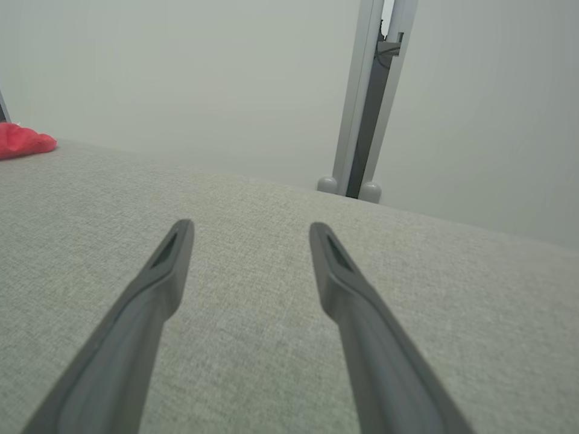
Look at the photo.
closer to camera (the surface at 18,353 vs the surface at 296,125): the surface at 18,353
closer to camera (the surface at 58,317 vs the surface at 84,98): the surface at 58,317
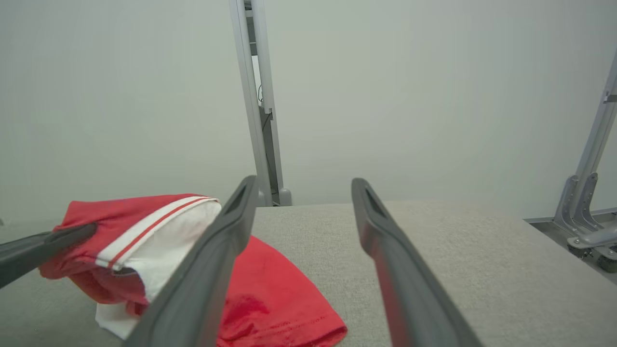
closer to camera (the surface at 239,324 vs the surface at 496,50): the surface at 239,324
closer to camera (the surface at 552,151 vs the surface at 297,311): the surface at 297,311
